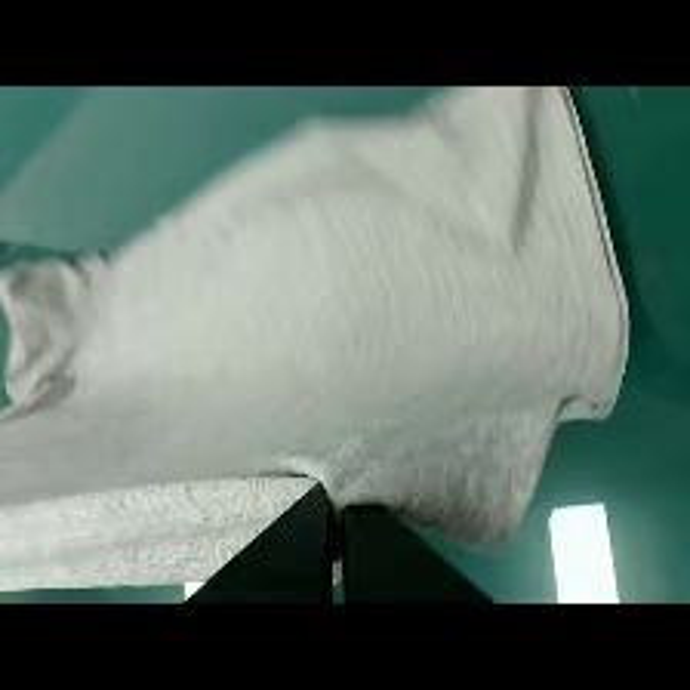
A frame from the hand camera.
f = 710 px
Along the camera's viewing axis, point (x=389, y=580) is 4.5 in out.
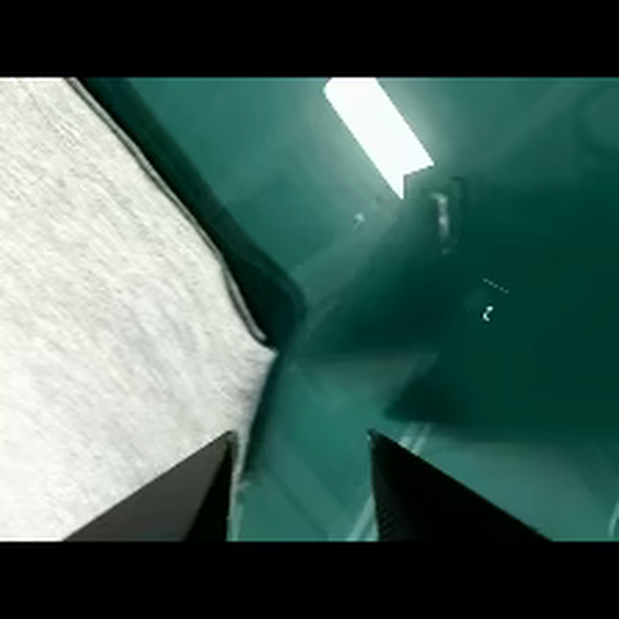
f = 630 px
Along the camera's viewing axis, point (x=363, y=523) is 7.7 in out.
